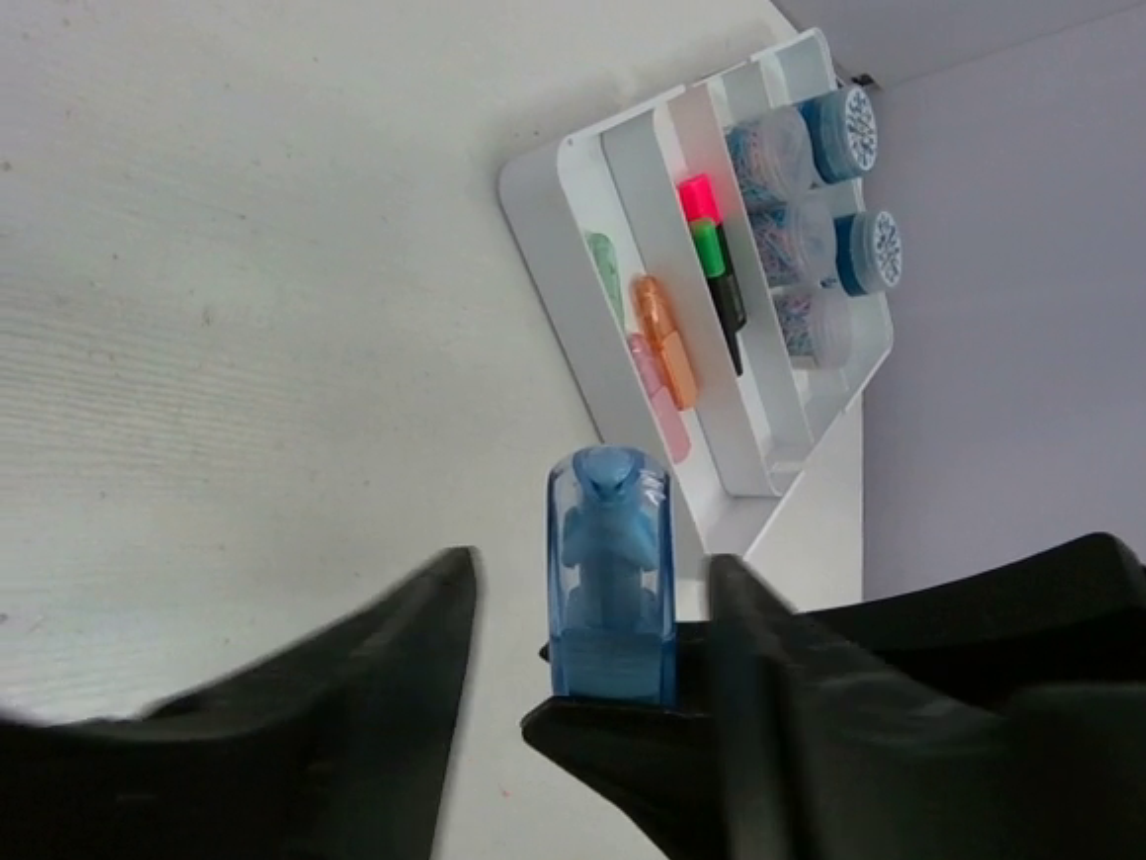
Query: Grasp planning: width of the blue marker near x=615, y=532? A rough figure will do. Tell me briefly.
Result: 23 mm or so.
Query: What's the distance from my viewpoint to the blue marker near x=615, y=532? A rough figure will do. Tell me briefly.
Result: About 134 mm from the camera.
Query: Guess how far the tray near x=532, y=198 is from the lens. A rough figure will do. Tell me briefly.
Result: Maybe 376 mm.
